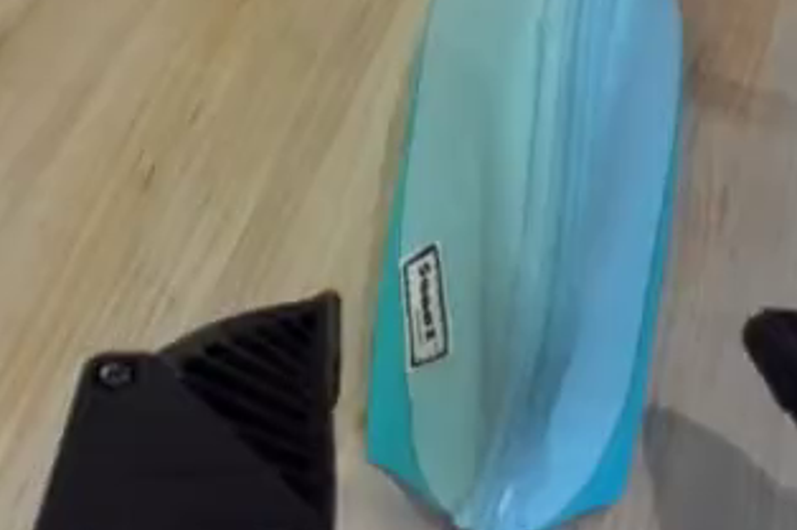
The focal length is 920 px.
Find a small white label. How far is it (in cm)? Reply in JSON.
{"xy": [427, 305], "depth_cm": 24.9}
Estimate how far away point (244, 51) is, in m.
0.351
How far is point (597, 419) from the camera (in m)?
0.247
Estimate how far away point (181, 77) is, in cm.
34.6
